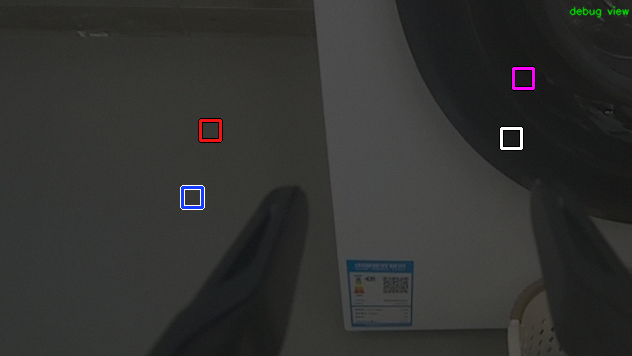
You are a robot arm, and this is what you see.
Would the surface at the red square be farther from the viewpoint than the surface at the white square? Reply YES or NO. YES
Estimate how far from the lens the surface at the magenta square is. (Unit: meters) 0.400 m
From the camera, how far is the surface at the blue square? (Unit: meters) 0.839 m
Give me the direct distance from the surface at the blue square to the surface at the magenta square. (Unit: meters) 0.549 m
